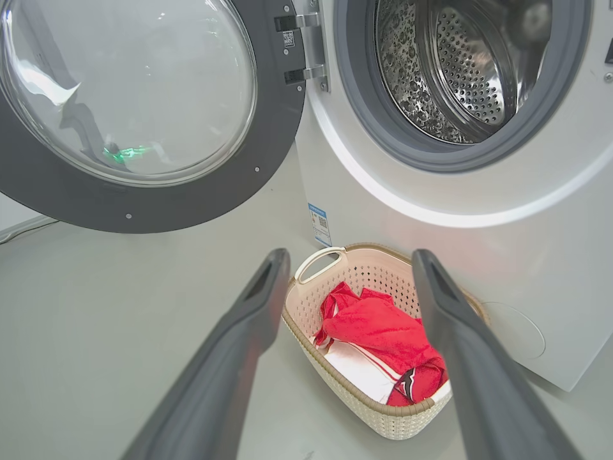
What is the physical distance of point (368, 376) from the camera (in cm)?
45.6

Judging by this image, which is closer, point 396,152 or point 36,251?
point 396,152

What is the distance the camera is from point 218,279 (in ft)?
2.634

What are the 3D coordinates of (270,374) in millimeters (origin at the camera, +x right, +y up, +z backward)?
(-68, -262, -558)

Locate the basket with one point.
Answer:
[314,259]

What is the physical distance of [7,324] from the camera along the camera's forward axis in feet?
2.554

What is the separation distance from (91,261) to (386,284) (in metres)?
0.867

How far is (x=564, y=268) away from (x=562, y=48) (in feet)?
0.786

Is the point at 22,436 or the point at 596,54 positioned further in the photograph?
the point at 22,436

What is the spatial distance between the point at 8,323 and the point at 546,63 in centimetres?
114.8

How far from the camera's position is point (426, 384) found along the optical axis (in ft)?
1.326

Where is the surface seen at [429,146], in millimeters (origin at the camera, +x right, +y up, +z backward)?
(180, 124, -459)

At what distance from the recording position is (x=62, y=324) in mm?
745

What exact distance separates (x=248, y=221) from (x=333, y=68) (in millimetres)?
605

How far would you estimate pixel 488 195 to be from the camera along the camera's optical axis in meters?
0.402

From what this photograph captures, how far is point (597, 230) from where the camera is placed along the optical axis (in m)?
0.301

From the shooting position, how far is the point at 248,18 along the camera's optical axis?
1.439ft
